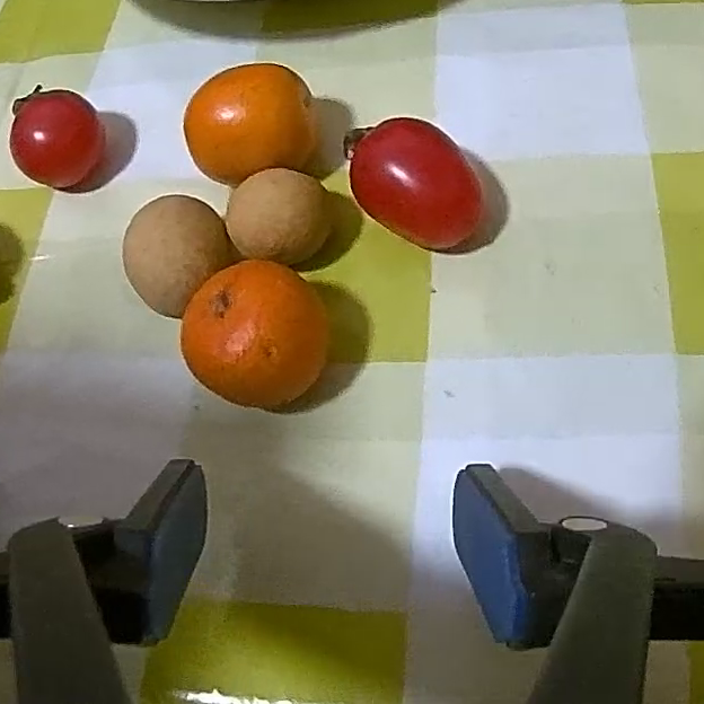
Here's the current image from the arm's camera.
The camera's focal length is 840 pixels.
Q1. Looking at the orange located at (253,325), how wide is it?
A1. 3.2 centimetres

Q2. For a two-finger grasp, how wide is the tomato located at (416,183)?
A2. 2.8 centimetres

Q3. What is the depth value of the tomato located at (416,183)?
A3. 19.3 centimetres

